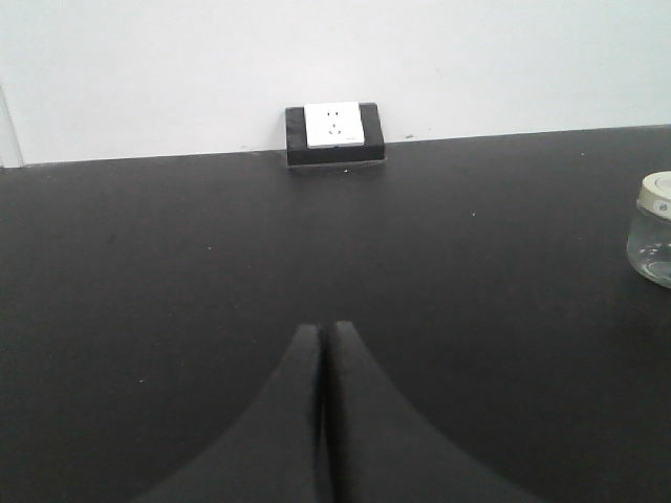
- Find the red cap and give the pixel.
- I don't see any red cap in this image.
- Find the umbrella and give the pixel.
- No umbrella in view, so I can't say.
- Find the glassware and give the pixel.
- <655, 230>
